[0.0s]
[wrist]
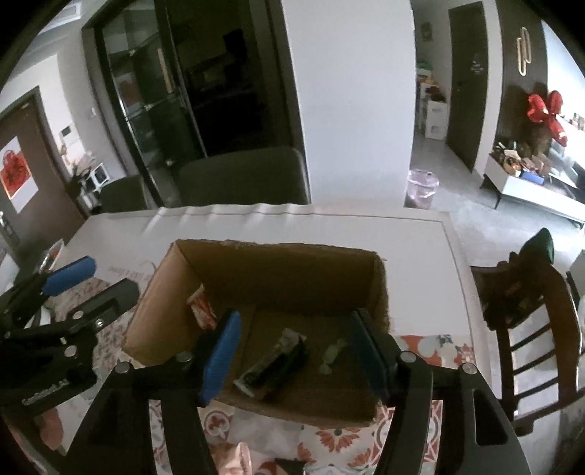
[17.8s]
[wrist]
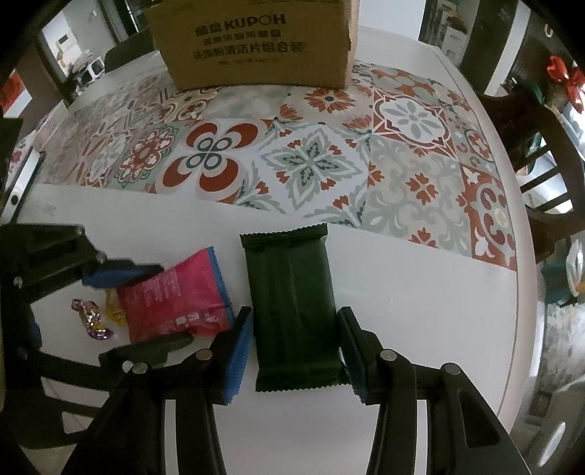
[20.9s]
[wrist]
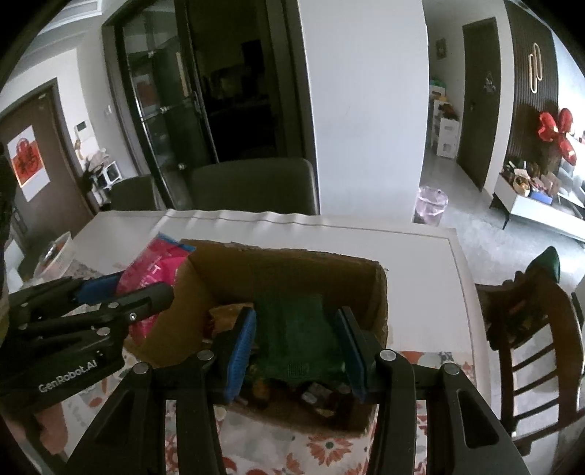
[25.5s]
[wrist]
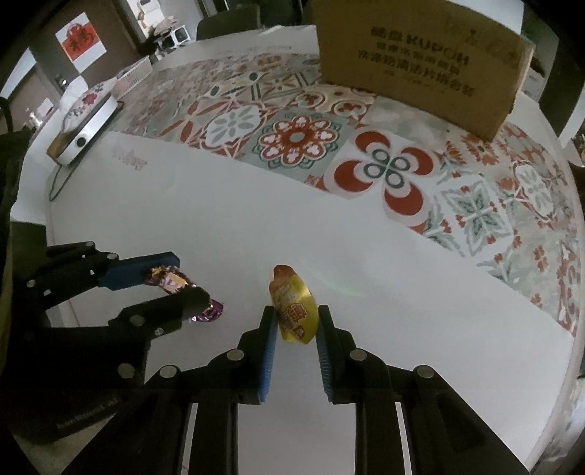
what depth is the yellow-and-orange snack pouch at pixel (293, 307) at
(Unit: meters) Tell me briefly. 0.105 m, roughly.
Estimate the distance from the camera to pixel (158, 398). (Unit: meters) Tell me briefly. Around 0.050 m.
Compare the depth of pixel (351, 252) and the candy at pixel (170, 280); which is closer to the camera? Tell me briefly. It looks like the candy at pixel (170, 280) is nearer.
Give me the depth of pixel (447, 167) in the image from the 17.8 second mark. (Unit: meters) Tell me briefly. Estimated at 0.158 m.
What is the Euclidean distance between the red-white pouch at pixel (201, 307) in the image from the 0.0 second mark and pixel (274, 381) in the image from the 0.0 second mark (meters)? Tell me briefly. My estimate is 0.133 m.
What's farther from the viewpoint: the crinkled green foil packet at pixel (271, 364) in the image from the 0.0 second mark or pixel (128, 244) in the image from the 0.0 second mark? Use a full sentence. Pixel (128, 244) in the image from the 0.0 second mark is farther.
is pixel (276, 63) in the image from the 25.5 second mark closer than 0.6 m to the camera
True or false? true
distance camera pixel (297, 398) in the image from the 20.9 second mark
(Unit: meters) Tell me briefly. Roughly 0.227 m from the viewpoint.
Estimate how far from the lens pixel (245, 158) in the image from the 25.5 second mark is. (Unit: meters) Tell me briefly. About 0.199 m.
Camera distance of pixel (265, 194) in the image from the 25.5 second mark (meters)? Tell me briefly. Around 0.178 m.
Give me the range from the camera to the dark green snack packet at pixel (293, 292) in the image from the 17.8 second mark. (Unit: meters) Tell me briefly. Depth: 0.118 m.
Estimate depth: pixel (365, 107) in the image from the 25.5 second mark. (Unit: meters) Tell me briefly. It's roughly 0.206 m from the lens.
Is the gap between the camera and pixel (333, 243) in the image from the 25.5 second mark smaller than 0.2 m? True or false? true
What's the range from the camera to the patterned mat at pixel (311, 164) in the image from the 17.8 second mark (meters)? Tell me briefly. It's 0.162 m away.
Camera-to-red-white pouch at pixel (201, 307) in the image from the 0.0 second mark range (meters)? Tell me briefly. About 0.269 m.
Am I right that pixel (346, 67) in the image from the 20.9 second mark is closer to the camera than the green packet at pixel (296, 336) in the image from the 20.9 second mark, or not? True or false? false
